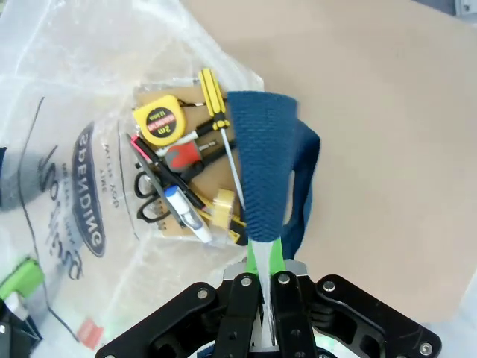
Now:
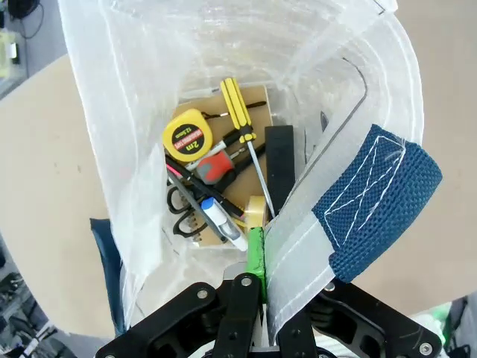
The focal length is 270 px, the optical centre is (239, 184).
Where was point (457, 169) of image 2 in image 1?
[423, 199]
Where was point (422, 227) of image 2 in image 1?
[377, 246]
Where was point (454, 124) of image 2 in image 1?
[430, 155]
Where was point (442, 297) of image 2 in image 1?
hidden
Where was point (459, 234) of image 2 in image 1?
[413, 263]
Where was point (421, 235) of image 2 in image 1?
[375, 254]
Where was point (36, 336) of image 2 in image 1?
out of view
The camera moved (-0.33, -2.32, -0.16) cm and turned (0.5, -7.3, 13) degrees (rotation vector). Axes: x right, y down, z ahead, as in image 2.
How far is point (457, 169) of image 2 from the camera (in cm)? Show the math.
Same point in image 1: (423, 199)
Lens distortion: too large to triangulate
Depth by eye ≈ 33.1 cm
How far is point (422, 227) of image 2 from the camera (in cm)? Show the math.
Same point in image 1: (377, 246)
Lens distortion: too large to triangulate
Depth by eye ≈ 36.7 cm
